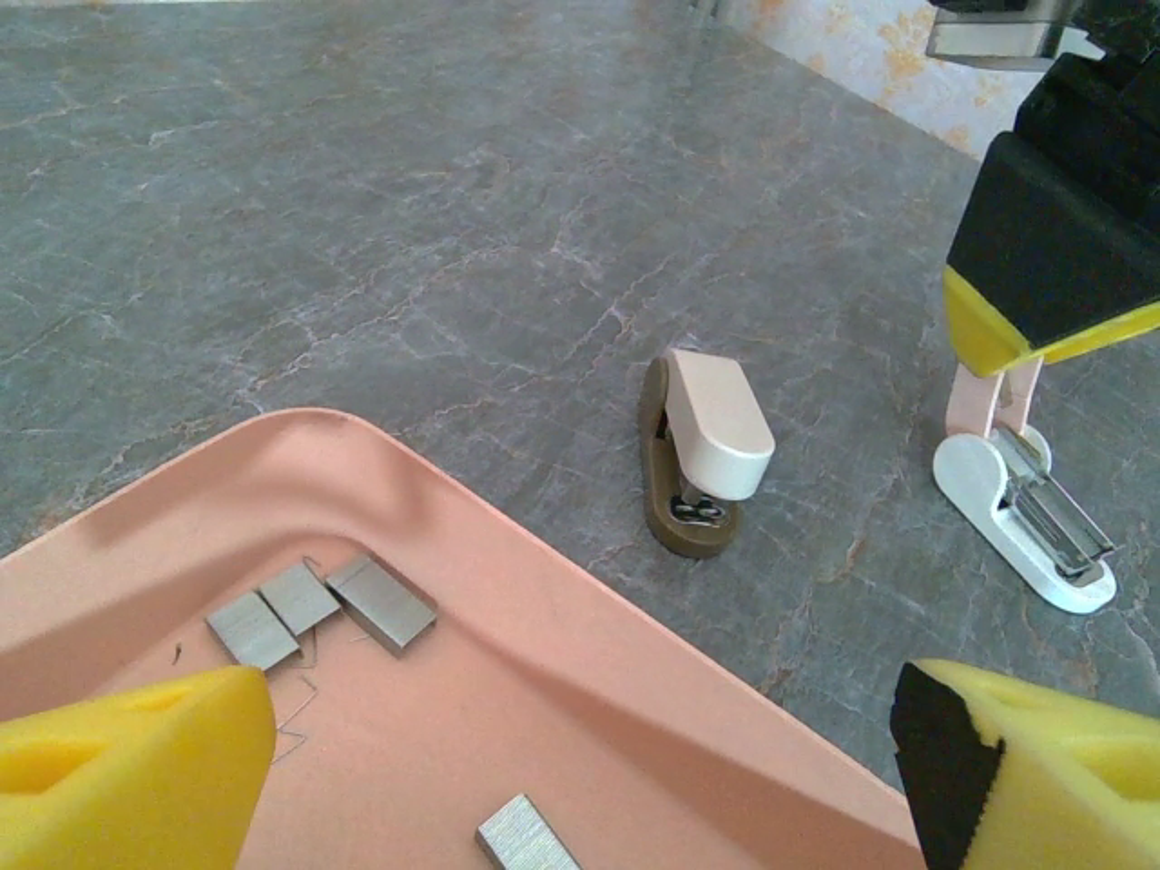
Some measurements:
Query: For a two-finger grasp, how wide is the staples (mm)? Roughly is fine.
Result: 13 mm
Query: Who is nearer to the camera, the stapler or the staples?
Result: the staples
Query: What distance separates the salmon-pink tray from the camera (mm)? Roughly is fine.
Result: 158 mm
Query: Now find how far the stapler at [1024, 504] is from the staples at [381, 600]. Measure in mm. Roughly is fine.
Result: 207 mm
